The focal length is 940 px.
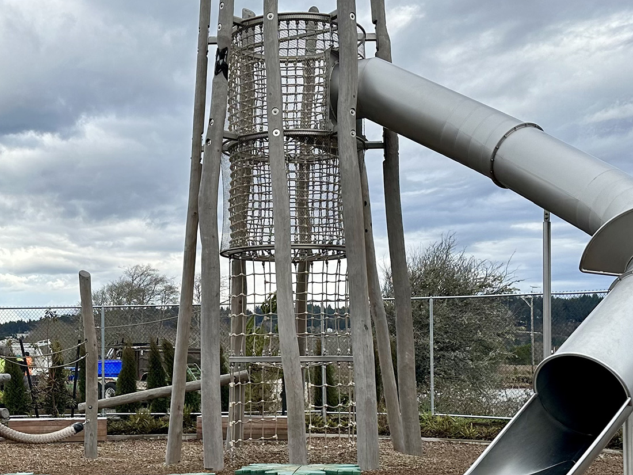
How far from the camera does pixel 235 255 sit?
32.8 feet

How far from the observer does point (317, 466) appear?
754 cm

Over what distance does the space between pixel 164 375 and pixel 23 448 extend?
9.28 ft

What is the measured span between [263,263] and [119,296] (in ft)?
75.3

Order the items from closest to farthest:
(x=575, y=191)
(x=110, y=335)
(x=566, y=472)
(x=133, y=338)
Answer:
1. (x=566, y=472)
2. (x=575, y=191)
3. (x=133, y=338)
4. (x=110, y=335)

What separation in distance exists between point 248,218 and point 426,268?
925 cm

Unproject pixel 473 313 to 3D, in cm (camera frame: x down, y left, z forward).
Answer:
(133, -271, 1664)

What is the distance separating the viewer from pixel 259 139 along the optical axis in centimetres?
961

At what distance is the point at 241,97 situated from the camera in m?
9.72

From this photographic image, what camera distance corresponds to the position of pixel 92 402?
10989mm

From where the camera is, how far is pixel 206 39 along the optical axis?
9.60 m

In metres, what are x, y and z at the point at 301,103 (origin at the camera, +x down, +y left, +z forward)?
(-1.37, 0.16, 9.80)

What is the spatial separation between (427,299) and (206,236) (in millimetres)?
6484

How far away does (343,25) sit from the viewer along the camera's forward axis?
910 centimetres

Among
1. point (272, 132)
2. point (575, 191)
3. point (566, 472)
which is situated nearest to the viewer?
point (566, 472)

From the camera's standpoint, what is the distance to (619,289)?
6.45 meters

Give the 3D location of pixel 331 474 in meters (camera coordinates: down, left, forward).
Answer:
(1.81, -0.11, 7.12)

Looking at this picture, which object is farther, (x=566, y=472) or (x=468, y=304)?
(x=468, y=304)

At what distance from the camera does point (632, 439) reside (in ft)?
22.2

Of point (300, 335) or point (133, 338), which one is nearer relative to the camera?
point (300, 335)

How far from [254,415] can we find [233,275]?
2.76 m

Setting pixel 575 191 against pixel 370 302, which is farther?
pixel 370 302

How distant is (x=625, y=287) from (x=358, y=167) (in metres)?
3.32
